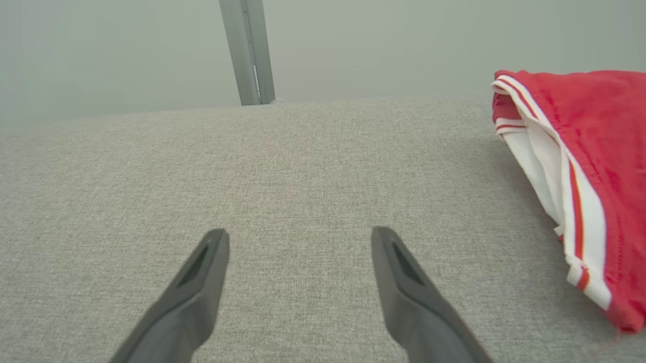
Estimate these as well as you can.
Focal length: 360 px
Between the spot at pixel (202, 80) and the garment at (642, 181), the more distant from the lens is the spot at pixel (202, 80).
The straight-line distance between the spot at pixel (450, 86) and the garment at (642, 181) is 57 centimeters.
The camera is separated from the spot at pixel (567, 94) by 24 centimeters.
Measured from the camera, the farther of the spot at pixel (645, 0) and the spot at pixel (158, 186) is the spot at pixel (645, 0).
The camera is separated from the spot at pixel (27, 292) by 19 centimeters.
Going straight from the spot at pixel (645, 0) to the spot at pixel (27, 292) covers 91 centimeters.
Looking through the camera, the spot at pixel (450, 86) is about 72 centimeters away.
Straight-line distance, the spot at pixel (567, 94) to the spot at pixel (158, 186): 29 centimeters.
